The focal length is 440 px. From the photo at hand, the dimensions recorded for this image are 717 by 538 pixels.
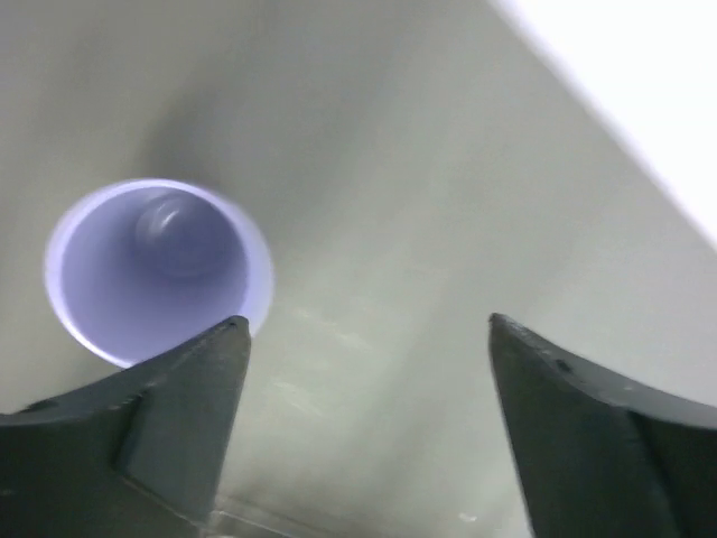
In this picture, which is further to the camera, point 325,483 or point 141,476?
point 325,483

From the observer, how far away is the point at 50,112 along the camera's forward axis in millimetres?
267

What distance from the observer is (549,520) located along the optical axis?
9.9cm

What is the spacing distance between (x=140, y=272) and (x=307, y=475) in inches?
9.18

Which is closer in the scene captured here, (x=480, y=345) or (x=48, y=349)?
(x=48, y=349)

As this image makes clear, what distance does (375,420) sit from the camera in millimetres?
390

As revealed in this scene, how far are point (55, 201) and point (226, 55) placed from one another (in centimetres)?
14.6

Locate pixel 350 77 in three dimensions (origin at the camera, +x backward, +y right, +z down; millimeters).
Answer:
(-313, -10, -138)

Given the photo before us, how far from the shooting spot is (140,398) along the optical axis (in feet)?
0.27

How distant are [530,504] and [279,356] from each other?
0.26m

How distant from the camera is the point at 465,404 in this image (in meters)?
0.41

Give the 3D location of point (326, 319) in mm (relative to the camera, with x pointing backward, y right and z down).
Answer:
(-353, -30, 40)

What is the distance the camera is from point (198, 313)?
0.25 meters

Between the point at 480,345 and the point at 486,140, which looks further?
the point at 480,345

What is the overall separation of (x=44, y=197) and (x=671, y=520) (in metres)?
0.34

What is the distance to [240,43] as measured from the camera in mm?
288

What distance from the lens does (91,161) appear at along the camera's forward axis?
280 mm

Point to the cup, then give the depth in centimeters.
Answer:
(157, 270), 28.3 centimeters
